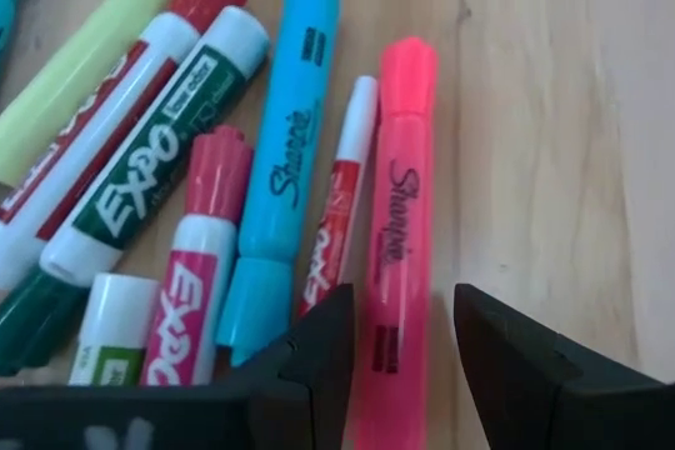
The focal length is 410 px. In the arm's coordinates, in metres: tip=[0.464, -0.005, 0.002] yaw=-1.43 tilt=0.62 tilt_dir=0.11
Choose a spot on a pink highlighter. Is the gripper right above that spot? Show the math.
Pink highlighter: pixel (399, 250)
Spot straight below the gripper: (404, 295)
Error right in the picture ≈ -0.001 m
Error up in the picture ≈ 0.011 m
Picture right, in the arm's axes = (cos(yaw), sin(yaw)) = (cos(-1.43), sin(-1.43)) = (0.140, -0.990)
Picture up, in the arm's axes = (-sin(yaw), cos(yaw)) = (0.990, 0.140)
Move = error right × picture right + error up × picture up = -0.001 × (0.140, -0.990) + 0.011 × (0.990, 0.140) = (0.011, 0.003) m
Goal = tip + move = (0.464, -0.005) + (0.011, 0.003) = (0.475, -0.002) m
Length of the move = √(0.011² + 0.003²) = 0.011 m
Lined up (within 0.02 m)? 0.011 < 0.02, so yes
